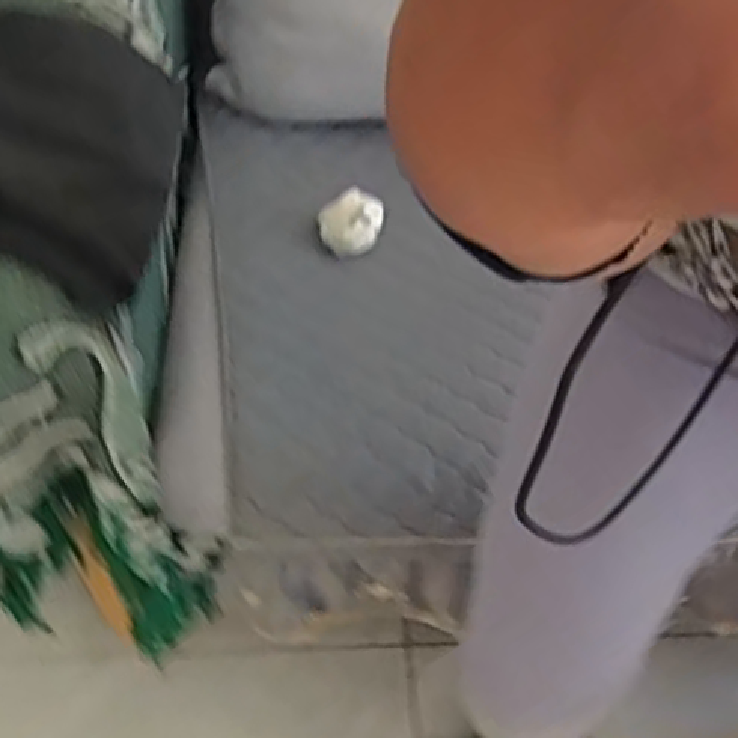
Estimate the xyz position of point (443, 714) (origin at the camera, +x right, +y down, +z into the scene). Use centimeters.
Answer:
(8.9, 41.4, 108.9)

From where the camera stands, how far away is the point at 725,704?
3.823 ft

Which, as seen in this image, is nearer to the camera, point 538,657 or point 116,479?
point 538,657

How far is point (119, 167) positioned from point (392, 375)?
0.316m

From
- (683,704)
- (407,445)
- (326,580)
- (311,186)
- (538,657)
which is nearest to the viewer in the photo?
(538,657)

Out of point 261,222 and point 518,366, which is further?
point 261,222

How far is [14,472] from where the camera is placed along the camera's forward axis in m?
0.693

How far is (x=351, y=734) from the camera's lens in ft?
3.576

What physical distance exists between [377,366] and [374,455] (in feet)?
0.318

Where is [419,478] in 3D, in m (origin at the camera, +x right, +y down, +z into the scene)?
(0.045, 0.098, 0.830)

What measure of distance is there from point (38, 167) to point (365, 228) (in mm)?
372

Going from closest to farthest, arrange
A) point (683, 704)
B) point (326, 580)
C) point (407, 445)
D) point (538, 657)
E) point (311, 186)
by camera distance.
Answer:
1. point (538, 657)
2. point (407, 445)
3. point (326, 580)
4. point (311, 186)
5. point (683, 704)

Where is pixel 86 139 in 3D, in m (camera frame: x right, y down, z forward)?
(-0.214, -0.173, 0.709)

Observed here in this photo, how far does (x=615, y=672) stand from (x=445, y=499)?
24.1cm

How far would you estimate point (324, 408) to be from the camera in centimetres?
85.2

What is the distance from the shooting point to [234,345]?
89.2 centimetres

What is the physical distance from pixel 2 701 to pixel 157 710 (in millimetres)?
185

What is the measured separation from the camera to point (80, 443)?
0.729m

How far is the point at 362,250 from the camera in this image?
3.171 ft

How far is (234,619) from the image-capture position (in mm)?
1154

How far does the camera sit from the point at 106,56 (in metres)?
0.796

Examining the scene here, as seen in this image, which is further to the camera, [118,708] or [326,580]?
[118,708]

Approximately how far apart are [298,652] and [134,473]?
20.34 inches
